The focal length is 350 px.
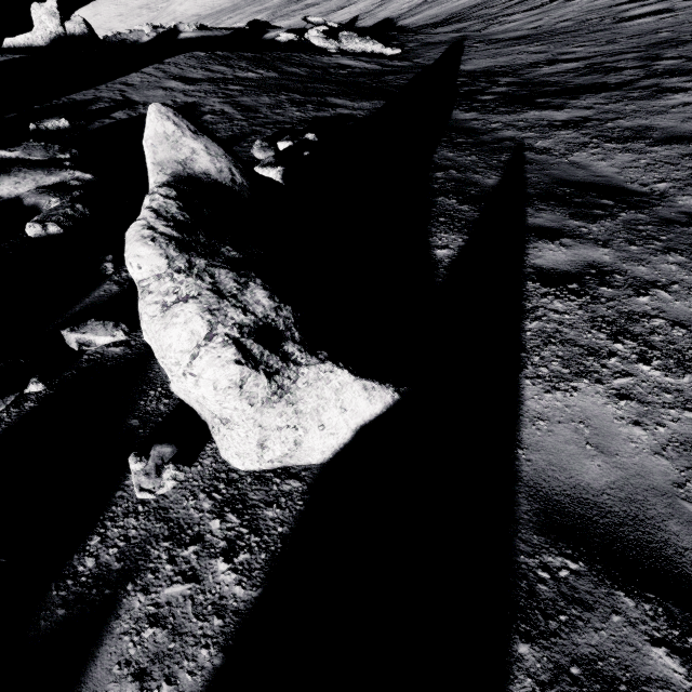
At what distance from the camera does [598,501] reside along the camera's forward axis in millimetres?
2715

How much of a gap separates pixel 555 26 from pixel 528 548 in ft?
72.4

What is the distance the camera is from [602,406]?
321cm

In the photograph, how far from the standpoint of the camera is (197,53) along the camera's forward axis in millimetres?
14531

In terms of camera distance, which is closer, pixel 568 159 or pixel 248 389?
pixel 248 389

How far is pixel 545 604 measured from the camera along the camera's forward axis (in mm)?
2332

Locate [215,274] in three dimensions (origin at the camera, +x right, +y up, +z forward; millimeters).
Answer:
(-972, 537, 2582)

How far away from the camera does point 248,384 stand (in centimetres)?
258

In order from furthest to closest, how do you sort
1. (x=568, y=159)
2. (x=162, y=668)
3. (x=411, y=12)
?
(x=411, y=12), (x=568, y=159), (x=162, y=668)

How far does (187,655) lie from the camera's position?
224 centimetres

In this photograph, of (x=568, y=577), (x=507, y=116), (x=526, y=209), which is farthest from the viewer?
(x=507, y=116)

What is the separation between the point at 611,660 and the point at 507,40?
20.9m

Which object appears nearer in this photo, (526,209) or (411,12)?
(526,209)

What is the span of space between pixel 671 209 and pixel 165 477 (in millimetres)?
7579

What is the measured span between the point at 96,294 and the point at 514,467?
5151 millimetres

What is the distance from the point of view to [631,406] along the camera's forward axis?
3188 mm

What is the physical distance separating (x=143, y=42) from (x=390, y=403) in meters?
42.3

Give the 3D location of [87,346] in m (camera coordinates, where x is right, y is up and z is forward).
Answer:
(-2.86, -0.01, 3.82)

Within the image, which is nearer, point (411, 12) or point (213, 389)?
point (213, 389)

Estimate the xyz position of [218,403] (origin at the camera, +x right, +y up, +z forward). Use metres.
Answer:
(-0.96, -0.44, 2.61)

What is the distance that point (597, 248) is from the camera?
4.62 m

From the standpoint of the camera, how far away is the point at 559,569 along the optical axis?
2453 mm

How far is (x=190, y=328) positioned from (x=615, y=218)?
6.02 meters
